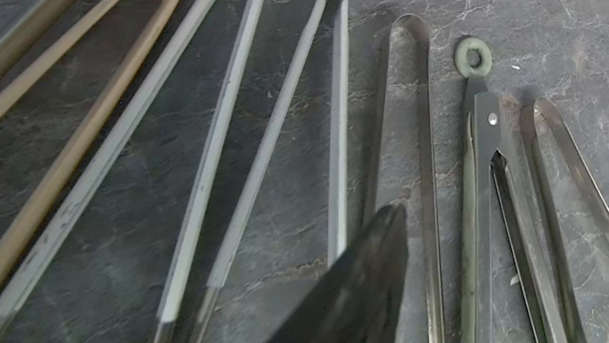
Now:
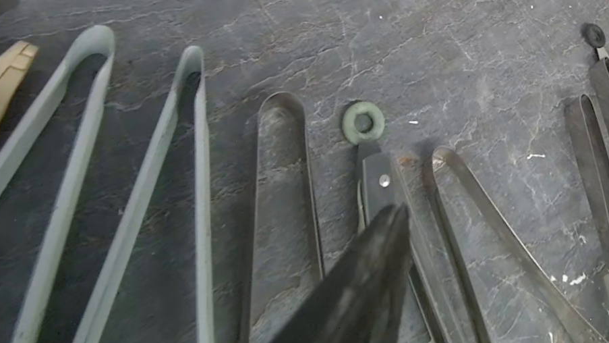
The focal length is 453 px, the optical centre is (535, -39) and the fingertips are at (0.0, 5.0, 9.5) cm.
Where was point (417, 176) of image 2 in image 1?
[515, 120]
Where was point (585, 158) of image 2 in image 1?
out of view
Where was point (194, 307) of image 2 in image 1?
[325, 195]
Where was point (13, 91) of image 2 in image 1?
out of view
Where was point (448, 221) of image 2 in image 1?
[543, 168]
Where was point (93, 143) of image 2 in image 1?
[254, 29]
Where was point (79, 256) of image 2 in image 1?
[236, 126]
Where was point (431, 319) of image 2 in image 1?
[521, 254]
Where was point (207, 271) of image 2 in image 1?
[345, 168]
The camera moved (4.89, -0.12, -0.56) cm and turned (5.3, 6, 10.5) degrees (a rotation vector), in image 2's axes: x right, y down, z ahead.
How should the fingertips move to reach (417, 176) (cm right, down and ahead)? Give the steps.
Same point in image 1: (515, 120)
Lens distortion: small
With the camera's turn undone = (515, 120) rotated by (-5.3, -6, -10.5) degrees = (500, 175)
Shift in x = 500 - 417 = 83 px
Pixels from centre = 500 - 535 = -35 px
Depth = (focal length * move right - pixels from centre * move ahead) / shift = (453 * 4.89 - (-35) * (-0.56)) / 83 = (2215.17 - 19.6) / 83 = 2195.57 / 83 = 26.5 cm
Right of the camera ≈ -6.9 cm
Down from the camera ≈ 11.8 cm
From the fingertips = (right, down, depth) - fingertips = (-6.9, 11.8, 26.5) - (0.0, 5.0, 9.5) = (-6.9, 6.8, 17.0) cm
Between the fingers? no
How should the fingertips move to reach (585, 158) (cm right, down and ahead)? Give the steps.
Same point in image 1: out of view, so can't triangulate
Depth ≈ 34.0 cm
Right of the camera ≈ 3.7 cm
Down from the camera ≈ 13.8 cm
From the fingertips = (right, down, depth) - fingertips = (3.7, 13.8, 34.0) - (0.0, 5.0, 9.5) = (3.7, 8.8, 24.5) cm
Between the fingers? no
